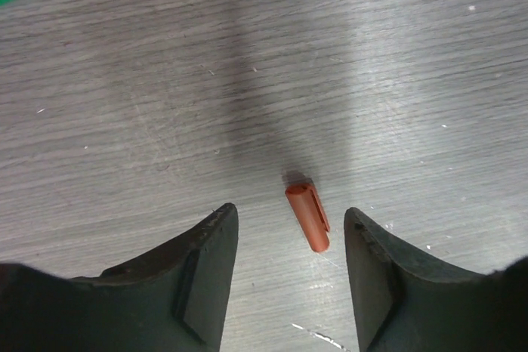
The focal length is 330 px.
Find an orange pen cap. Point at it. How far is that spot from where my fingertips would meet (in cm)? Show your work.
Where the fingertips would meet: at (289, 212), depth ≈ 14.9 cm
Orange pen cap: at (309, 217), depth ≈ 16.6 cm
Ahead = object depth - fingertip depth = 16.6 - 14.9 = 1.7 cm
Right of the fingertips ≈ 1.0 cm
Down from the fingertips ≈ 0.5 cm
Total distance = √(ahead² + right² + down²) = √(1.7² + 1.0² + 0.5²) = 2.0 cm
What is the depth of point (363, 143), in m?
0.16
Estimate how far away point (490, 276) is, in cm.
4.3
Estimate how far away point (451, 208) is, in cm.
18.7
